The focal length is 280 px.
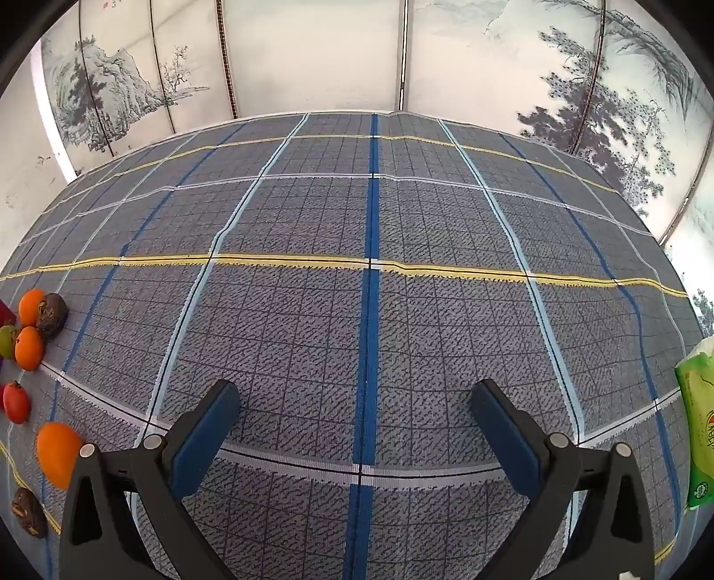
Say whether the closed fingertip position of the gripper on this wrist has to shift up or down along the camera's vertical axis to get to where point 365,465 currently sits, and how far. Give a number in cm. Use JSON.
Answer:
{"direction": "down", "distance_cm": 2.6}

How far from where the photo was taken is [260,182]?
21.7 cm

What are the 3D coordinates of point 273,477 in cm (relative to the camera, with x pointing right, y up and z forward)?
(-3.2, -6.9, 8.9)

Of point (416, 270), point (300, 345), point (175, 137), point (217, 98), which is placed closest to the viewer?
point (300, 345)

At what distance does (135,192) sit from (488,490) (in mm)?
421

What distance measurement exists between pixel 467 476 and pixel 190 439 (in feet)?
0.329

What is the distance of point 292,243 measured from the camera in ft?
0.543

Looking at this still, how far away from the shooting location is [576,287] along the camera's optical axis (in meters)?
0.146

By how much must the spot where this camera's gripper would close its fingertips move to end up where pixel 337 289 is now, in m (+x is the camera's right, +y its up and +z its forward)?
(-0.010, 0.043, 0.014)

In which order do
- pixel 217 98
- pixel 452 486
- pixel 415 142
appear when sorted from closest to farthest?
pixel 452 486 → pixel 415 142 → pixel 217 98

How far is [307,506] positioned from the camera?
8.2cm

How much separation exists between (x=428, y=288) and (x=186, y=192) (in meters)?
0.242

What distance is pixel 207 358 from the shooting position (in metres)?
0.119

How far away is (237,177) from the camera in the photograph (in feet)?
0.744

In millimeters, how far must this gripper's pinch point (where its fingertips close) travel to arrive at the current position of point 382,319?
31

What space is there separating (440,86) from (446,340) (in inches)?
27.89

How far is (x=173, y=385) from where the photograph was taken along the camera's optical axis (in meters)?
0.110

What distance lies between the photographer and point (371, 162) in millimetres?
234

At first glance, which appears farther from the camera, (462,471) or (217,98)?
(217,98)

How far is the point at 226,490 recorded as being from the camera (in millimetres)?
83

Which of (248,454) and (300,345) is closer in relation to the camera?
(248,454)

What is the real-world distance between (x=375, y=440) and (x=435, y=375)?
0.039 meters

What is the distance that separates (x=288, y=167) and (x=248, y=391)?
20.8 cm

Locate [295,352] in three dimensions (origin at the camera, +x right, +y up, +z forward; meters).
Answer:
(-0.027, -0.023, 0.123)

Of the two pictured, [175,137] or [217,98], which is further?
[217,98]

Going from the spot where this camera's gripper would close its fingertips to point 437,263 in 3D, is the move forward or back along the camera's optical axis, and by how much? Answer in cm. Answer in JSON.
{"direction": "forward", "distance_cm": 2.6}

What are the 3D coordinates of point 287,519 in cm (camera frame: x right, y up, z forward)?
(-2.6, -8.3, 7.8)
